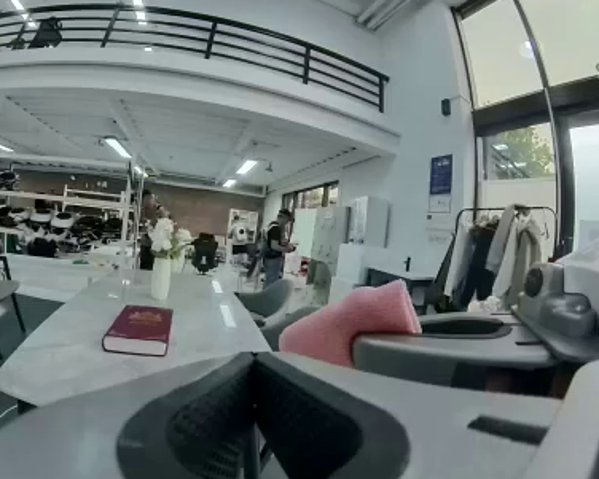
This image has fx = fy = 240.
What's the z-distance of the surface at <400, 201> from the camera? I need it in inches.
129
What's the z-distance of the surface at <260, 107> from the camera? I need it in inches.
98
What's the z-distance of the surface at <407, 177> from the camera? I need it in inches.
125
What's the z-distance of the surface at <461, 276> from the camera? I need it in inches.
85
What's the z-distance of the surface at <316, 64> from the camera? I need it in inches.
118
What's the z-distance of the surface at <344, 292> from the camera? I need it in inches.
133
